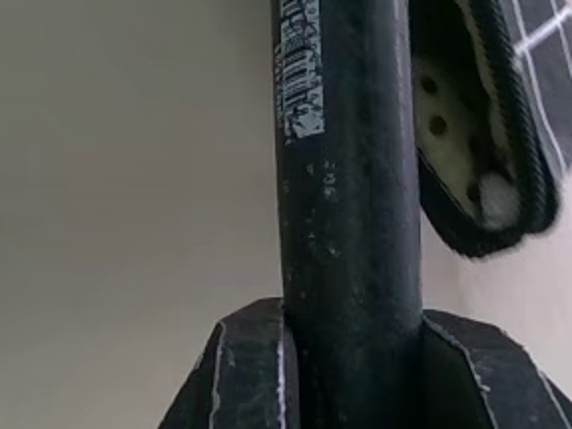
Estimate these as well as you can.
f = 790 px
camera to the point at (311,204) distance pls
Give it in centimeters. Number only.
9.0
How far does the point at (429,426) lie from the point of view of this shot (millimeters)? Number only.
83
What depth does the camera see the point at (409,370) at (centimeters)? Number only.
8.4
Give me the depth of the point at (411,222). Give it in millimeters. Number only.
92
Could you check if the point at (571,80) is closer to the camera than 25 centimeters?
yes
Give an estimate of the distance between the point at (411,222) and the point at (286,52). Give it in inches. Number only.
1.0
